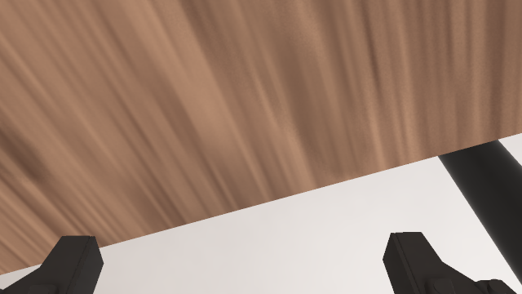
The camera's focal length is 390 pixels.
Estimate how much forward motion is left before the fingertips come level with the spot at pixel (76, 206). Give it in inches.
0.7 in.
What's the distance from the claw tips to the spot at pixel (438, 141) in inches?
2.8 in.
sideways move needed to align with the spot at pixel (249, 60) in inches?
Right 0.1 in.
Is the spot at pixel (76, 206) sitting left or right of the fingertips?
Left.
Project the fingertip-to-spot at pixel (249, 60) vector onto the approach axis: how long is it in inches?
0.6 in.
